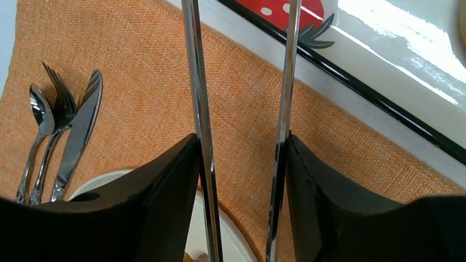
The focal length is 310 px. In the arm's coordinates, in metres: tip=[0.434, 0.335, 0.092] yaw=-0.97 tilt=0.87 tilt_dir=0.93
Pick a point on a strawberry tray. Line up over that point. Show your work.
Strawberry tray: at (384, 14)
Where the gripper would land: (277, 126)
Gap right in the picture ≈ 0.062 m
Gap up in the picture ≈ 0.068 m
Picture right, in the arm's axes = (cos(yaw), sin(yaw)) = (cos(-0.97), sin(-0.97)) = (0.565, -0.825)
Picture up, in the arm's axes = (-sin(yaw), cos(yaw)) = (0.825, 0.565)
Move = gap right × picture right + gap up × picture up = 0.062 × (0.565, -0.825) + 0.068 × (0.825, 0.565) = (0.091, -0.013) m
Target = tip + move = (0.434, 0.335) + (0.091, -0.013) = (0.525, 0.322) m
Distance to move = √(0.091² + (-0.013)²) = 0.092 m
Lined up before moving (within 0.02 m)? 0.092 ≥ 0.02, so no
